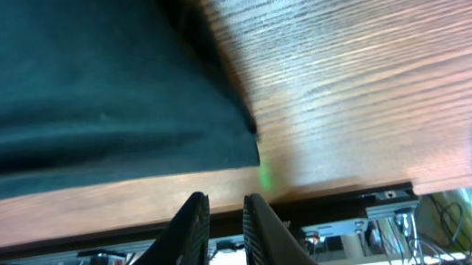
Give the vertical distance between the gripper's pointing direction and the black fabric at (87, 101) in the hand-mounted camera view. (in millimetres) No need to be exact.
Should be 11 millimetres up.
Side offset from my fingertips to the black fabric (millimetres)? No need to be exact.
68 millimetres to the left, more or less.
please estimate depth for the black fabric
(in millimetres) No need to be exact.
It's 144 millimetres away.
